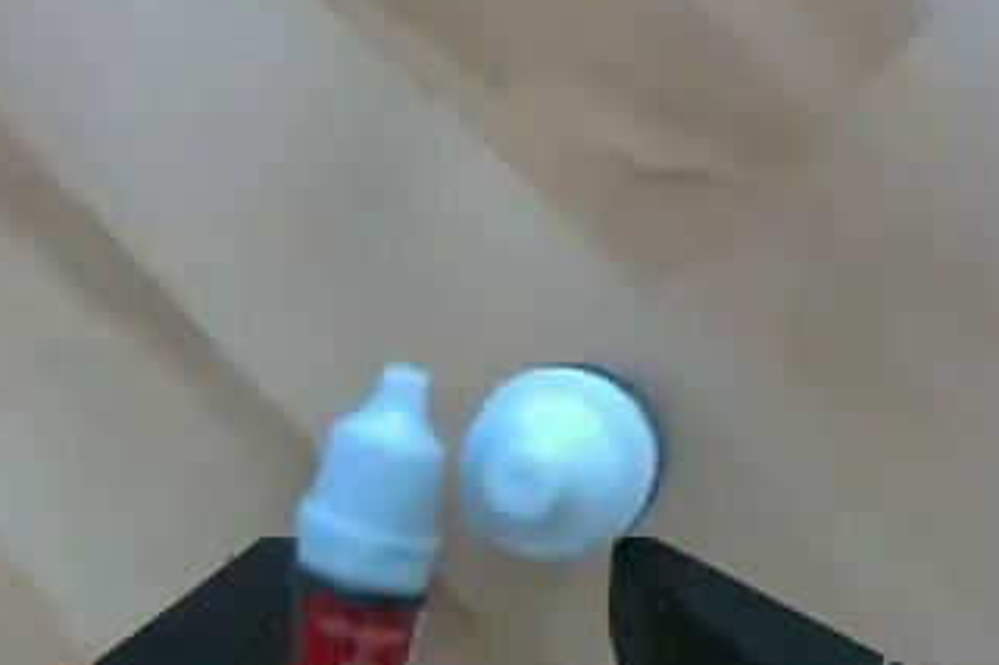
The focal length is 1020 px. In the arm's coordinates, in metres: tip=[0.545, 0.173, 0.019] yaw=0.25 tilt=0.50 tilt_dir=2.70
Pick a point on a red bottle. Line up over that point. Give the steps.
Red bottle: at (360, 629)
Where the gripper would land: (526, 562)
Error right in the picture ≈ -0.015 m
Error up in the picture ≈ -0.006 m
Picture right, in the arm's axes = (cos(yaw), sin(yaw)) = (cos(0.25), sin(0.25)) = (0.969, 0.247)
Picture up, in the arm's axes = (-sin(yaw), cos(yaw)) = (-0.247, 0.969)
Move = error right · picture right + error up · picture up = -0.015 · (0.969, 0.247) + (-0.006) · (-0.247, 0.969) = (-0.013, -0.010) m
Target = tip + move = (0.545, 0.173) + (-0.013, -0.010) = (0.532, 0.163) m
Distance to move = √((-0.013)² + (-0.010)²) = 0.016 m
Lined up before the move (within 0.02 m)? 0.016 < 0.02, so yes
